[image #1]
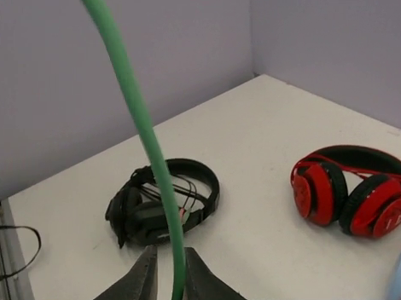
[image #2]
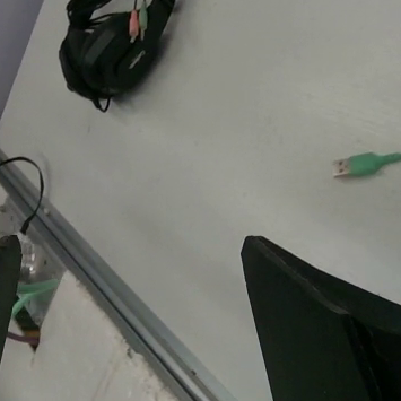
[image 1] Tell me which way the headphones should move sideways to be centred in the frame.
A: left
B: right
A
